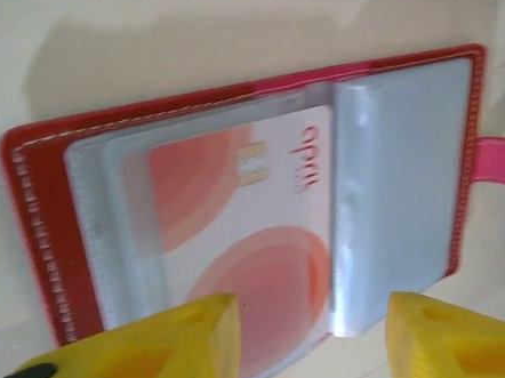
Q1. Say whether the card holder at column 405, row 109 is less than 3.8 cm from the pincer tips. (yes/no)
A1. No.

